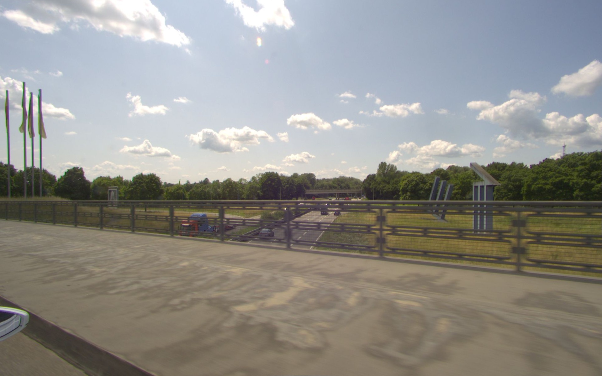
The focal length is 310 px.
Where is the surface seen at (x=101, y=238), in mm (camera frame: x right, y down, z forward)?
(-5805, 1241, 8922)

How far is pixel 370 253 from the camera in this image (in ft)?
133

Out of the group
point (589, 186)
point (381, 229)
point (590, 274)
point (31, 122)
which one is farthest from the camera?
point (589, 186)

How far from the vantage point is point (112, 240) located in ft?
27.6

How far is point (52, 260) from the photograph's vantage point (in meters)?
6.02

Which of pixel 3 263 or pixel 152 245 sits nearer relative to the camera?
pixel 3 263

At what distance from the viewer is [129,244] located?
7.79 meters

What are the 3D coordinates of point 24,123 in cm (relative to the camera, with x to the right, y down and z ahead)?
(-4686, -1136, 5207)

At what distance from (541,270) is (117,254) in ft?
89.0

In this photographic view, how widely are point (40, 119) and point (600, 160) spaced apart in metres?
123

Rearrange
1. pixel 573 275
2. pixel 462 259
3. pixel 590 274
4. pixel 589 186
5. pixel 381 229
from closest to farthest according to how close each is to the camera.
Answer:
pixel 381 229, pixel 590 274, pixel 573 275, pixel 462 259, pixel 589 186

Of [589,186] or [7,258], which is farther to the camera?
[589,186]

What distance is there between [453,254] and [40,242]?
3884cm

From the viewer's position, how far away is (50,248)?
7.35 m

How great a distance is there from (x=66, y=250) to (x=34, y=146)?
6676 centimetres

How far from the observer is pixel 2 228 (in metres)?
11.8

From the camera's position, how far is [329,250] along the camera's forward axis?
40.1 metres

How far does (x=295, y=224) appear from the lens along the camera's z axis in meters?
6.95

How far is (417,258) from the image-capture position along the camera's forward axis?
121 feet

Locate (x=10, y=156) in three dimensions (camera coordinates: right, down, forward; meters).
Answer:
(-52.43, -6.53, 55.56)

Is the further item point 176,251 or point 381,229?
point 176,251

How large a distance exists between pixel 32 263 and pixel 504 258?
40082 millimetres

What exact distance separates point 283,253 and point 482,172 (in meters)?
43.6
